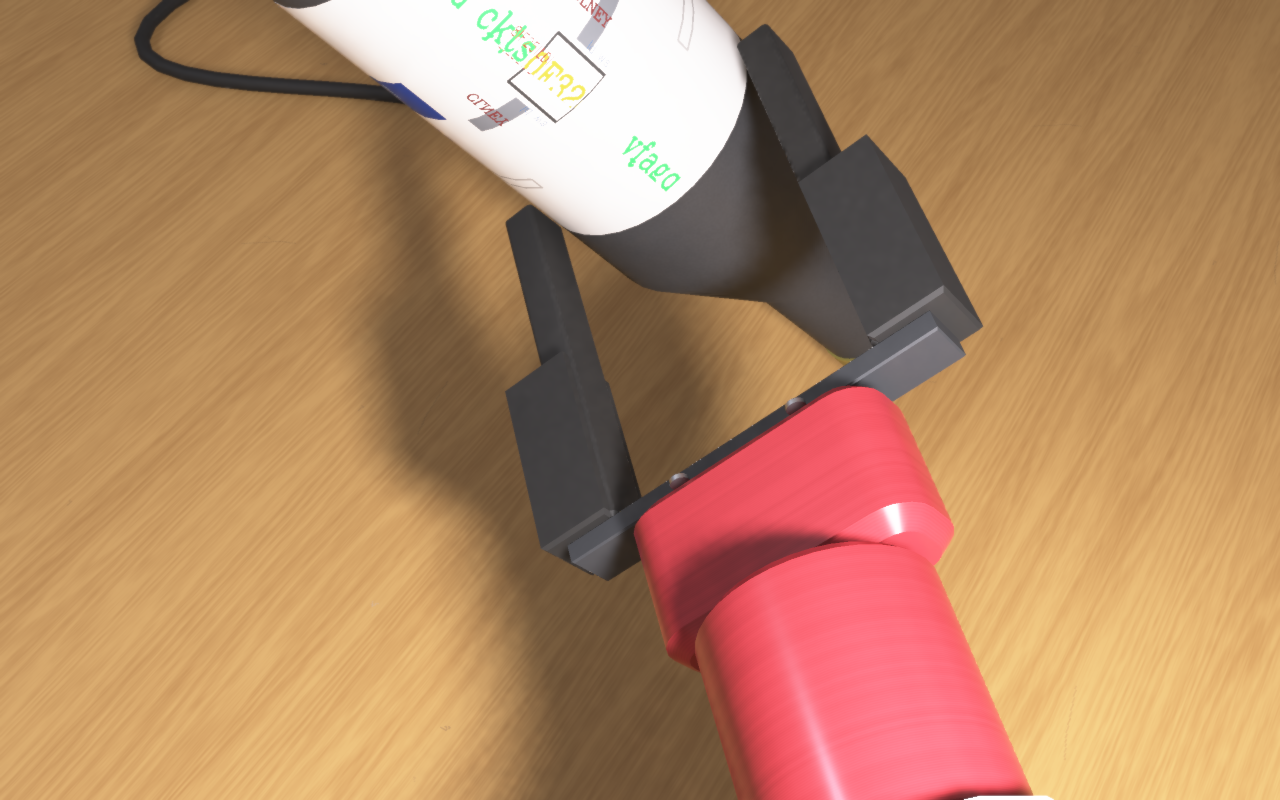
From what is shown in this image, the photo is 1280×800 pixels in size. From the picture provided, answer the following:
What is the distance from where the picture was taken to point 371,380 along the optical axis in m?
0.541

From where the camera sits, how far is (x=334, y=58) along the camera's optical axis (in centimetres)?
66.9

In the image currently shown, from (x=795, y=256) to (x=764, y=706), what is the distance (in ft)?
0.642

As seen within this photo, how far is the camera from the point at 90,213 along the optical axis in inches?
23.51

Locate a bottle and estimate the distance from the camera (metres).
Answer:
[614,137], 0.384 metres

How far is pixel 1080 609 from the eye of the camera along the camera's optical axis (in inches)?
18.99

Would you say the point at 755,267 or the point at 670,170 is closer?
the point at 670,170

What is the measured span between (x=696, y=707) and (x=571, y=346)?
0.425 feet

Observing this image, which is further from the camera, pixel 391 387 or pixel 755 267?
pixel 391 387

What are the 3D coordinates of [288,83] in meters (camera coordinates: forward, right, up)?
(0.646, -0.155, 0.140)

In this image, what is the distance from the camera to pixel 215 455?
20.33 inches

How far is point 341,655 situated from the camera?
465 mm

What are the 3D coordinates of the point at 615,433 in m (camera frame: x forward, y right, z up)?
(0.389, -0.007, -0.009)

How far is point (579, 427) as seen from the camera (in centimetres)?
37.7

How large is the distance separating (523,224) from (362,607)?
0.458 ft

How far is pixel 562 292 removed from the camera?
414 millimetres

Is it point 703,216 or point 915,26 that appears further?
point 915,26

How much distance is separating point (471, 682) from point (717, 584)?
16.0 cm
